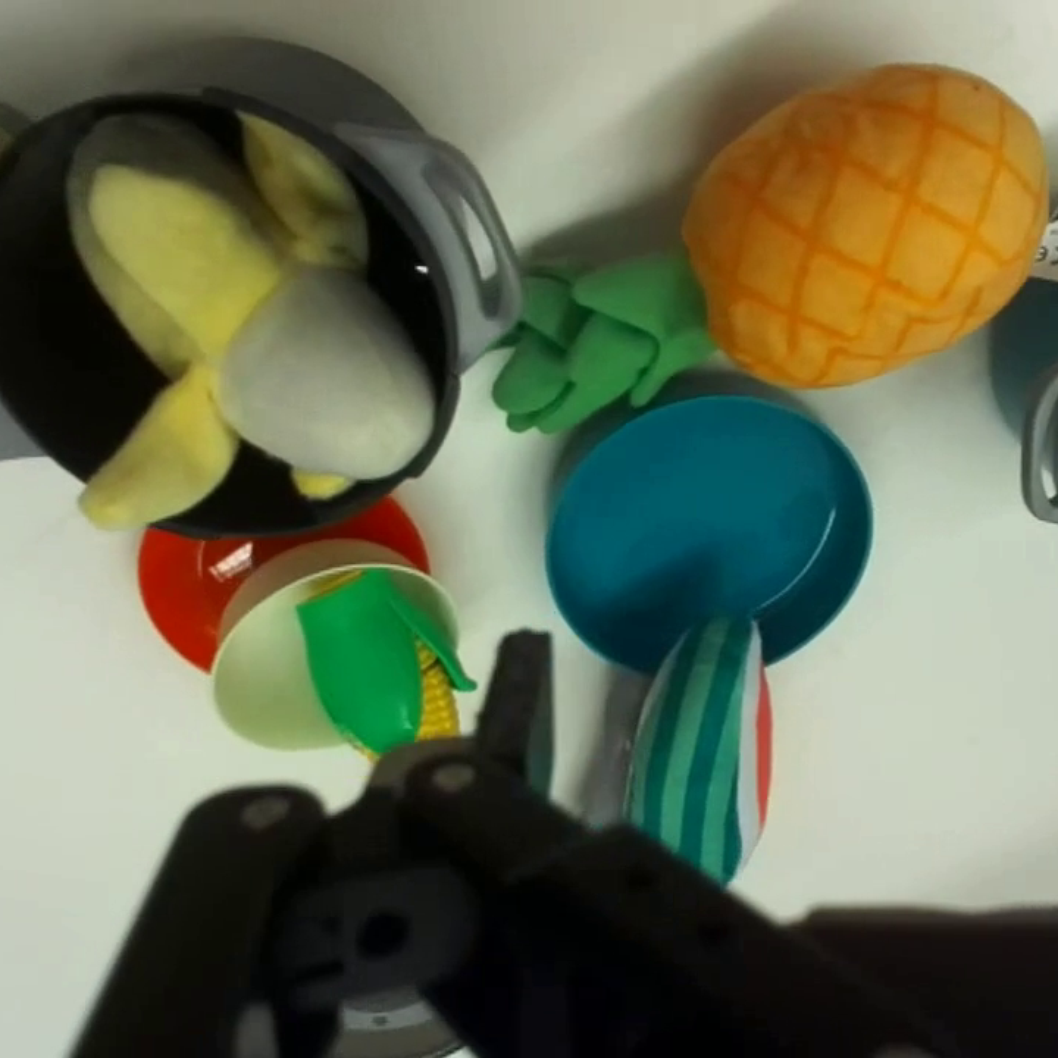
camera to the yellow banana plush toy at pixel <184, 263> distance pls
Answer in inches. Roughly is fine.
around 10 in

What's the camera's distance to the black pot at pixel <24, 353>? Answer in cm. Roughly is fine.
around 27 cm

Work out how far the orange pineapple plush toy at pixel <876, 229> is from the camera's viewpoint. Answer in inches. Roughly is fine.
around 11 in

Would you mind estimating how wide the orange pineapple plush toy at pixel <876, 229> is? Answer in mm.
around 93 mm

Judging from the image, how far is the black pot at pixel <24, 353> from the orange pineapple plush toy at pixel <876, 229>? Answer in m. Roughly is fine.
around 0.21 m

